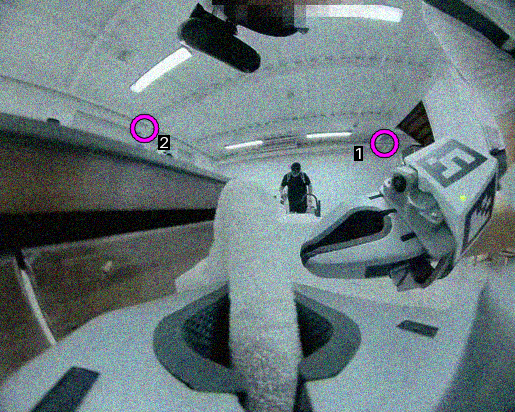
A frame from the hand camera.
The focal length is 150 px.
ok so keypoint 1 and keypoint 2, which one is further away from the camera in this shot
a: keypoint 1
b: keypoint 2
a: keypoint 1
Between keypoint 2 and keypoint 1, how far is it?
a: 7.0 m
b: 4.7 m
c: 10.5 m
a: 7.0 m
